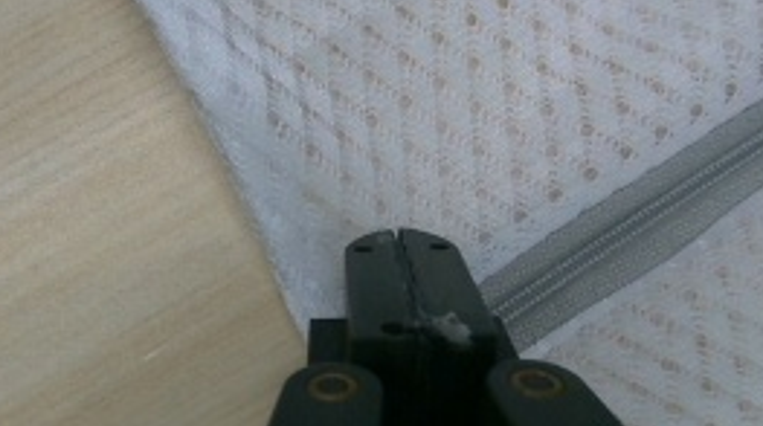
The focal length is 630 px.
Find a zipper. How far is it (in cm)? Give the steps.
Pixel: (718, 155)
Edge pixels: (717, 127), (756, 188)
Span in the image = √((756 − 717)² + (188 − 127)²) = 72 px
Physical span ≈ 1.5 cm
Distance from the camera = focal length × physical span / span in the image = 630 × 1.5 / 72 = 13.1 cm
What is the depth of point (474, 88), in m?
0.121
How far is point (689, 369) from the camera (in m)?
0.123
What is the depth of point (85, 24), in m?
0.113
